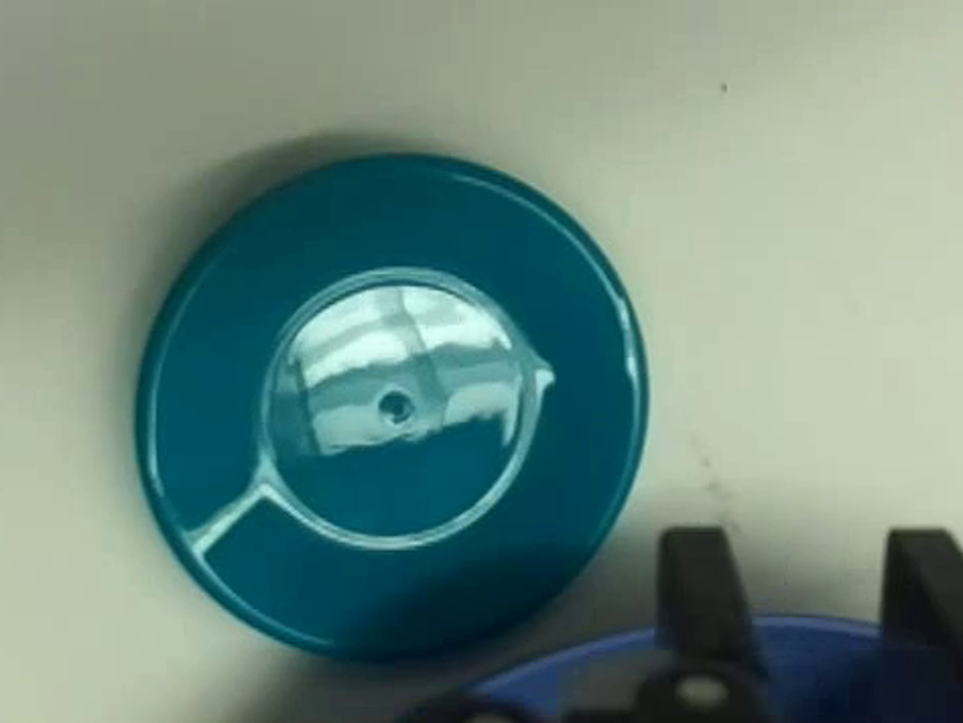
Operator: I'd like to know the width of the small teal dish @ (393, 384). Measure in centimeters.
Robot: 9.7
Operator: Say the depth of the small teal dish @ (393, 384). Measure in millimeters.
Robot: 285
